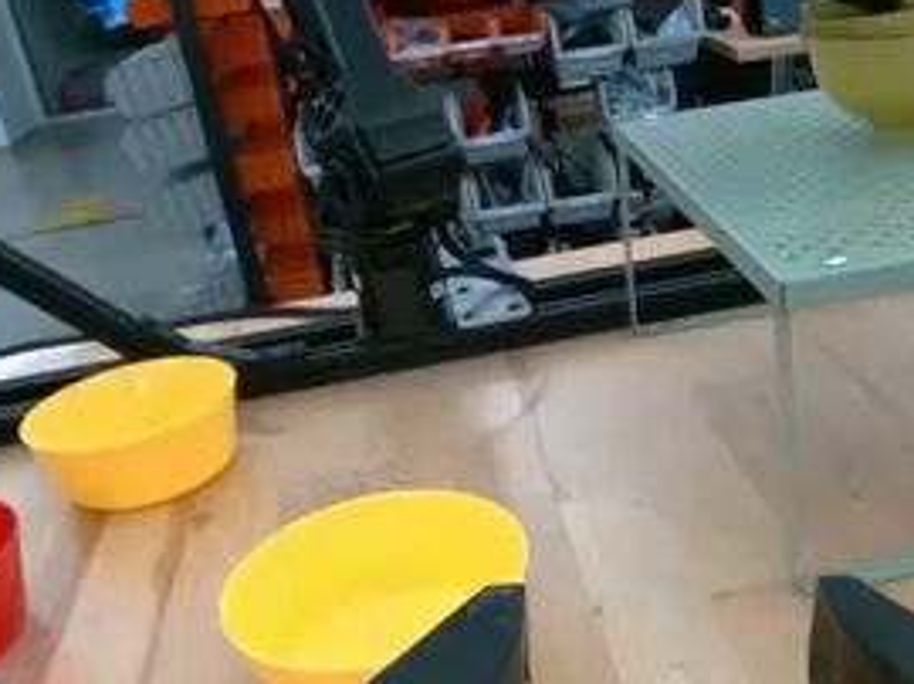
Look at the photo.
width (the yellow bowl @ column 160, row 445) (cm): 10.1
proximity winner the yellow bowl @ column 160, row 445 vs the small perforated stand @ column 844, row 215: small perforated stand
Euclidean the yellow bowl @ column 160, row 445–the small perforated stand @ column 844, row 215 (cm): 36.2
